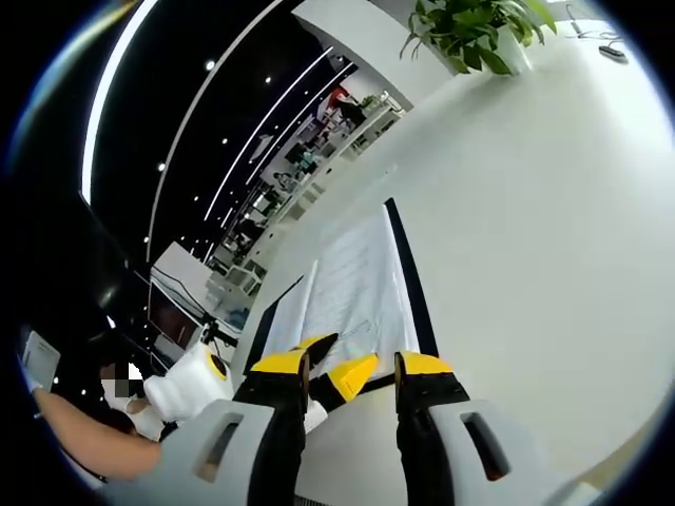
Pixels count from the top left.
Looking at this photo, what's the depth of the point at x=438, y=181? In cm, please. The point at x=438, y=181 is at a depth of 30.6 centimeters.
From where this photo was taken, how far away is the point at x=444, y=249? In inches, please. From where the picture was taken, the point at x=444, y=249 is about 8.5 inches away.
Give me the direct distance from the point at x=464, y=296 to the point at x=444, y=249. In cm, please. The segment joining the point at x=464, y=296 and the point at x=444, y=249 has a length of 6.7 centimeters.
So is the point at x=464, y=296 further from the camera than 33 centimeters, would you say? no
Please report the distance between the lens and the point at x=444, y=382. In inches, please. Measured from the camera, the point at x=444, y=382 is 2.9 inches away.
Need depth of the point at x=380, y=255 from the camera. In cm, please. The depth of the point at x=380, y=255 is 29.3 centimeters.
